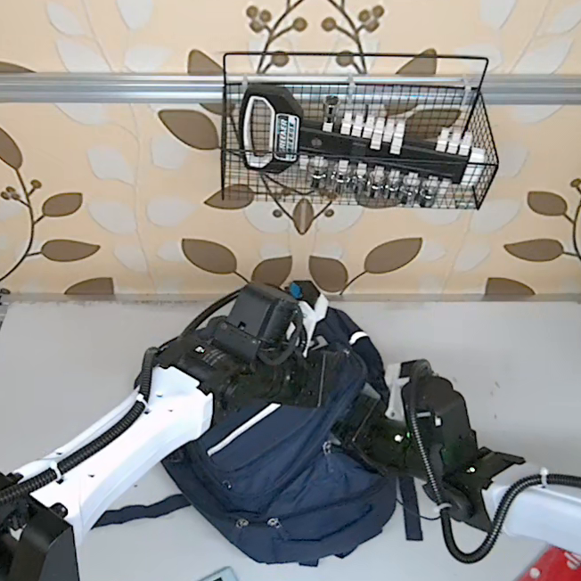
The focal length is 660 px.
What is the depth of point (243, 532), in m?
0.844
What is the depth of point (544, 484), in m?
0.605
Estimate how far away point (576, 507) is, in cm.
56.8
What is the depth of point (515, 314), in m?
1.225
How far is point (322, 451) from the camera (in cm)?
83.1
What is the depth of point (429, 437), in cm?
71.2
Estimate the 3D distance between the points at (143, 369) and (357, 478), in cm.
39.7
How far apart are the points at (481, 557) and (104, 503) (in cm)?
35.1
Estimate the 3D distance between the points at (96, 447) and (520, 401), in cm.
80.3
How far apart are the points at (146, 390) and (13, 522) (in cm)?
14.8
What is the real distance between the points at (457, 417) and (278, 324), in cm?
21.5
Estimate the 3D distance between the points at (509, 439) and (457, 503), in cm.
41.4
